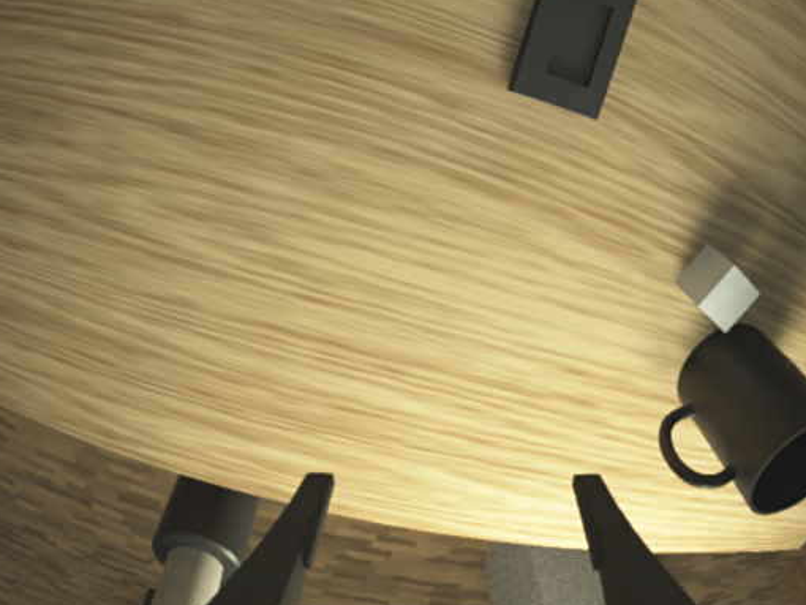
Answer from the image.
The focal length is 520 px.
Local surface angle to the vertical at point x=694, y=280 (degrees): 0
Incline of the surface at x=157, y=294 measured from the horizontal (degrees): 0
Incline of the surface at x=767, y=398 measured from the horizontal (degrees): 90
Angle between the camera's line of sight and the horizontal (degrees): 62
